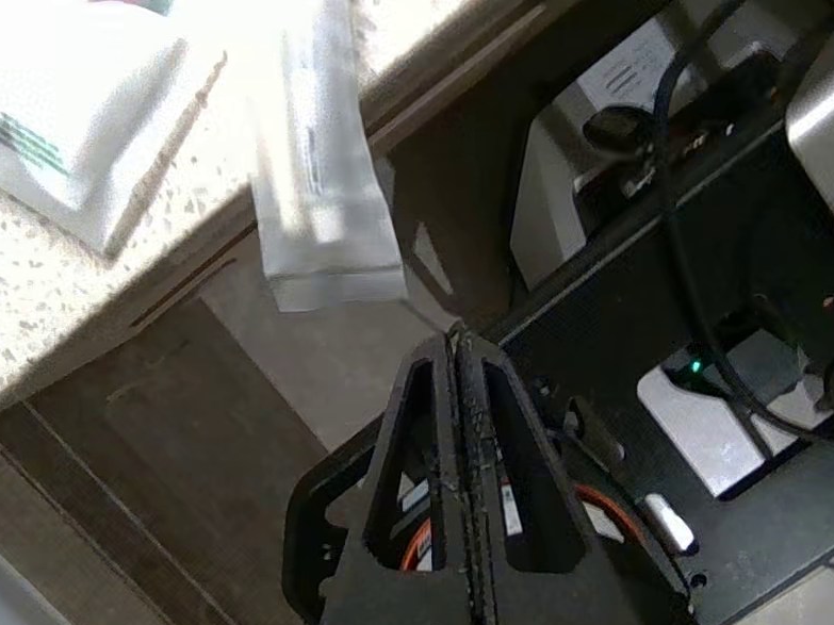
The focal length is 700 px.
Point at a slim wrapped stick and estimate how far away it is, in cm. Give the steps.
Pixel: (322, 182)
Endpoints: (257, 165), (367, 144)
Size in pixels = sqrt((367 - 257)^2 + (165 - 144)^2) = 112 px
True size ≈ 3.3 cm
Distance = focal length * true size / size in pixels = 700 * 3.3 / 112 = 20.6 cm
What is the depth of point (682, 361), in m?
0.24
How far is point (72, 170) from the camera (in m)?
0.20
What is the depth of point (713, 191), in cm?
22.7
